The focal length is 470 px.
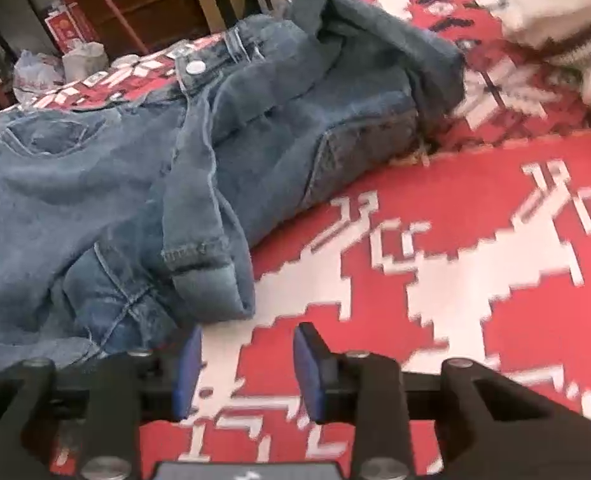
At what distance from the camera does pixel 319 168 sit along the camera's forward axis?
0.252 m

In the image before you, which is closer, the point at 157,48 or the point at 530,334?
the point at 530,334

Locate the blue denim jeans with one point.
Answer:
(150, 181)

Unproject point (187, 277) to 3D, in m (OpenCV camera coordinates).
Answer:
(-0.051, 0.018, 0.219)

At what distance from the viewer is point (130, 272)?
240 millimetres

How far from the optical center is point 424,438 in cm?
16.1

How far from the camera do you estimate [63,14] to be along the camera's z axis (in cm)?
173.6

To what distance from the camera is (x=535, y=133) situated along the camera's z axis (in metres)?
0.261

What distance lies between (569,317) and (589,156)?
0.110 meters

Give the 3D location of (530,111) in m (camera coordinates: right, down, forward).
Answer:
(0.157, -0.082, 0.277)

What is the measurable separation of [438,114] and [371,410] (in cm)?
22.2

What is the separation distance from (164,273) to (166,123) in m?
0.168

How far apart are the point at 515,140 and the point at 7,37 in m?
2.564

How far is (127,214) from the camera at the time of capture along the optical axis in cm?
29.8

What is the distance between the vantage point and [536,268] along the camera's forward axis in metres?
0.204

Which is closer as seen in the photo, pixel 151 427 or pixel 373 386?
pixel 373 386

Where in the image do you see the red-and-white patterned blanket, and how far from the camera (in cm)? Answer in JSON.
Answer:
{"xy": [519, 245], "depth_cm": 21.6}

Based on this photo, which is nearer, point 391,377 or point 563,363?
point 391,377

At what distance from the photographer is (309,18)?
0.888 feet
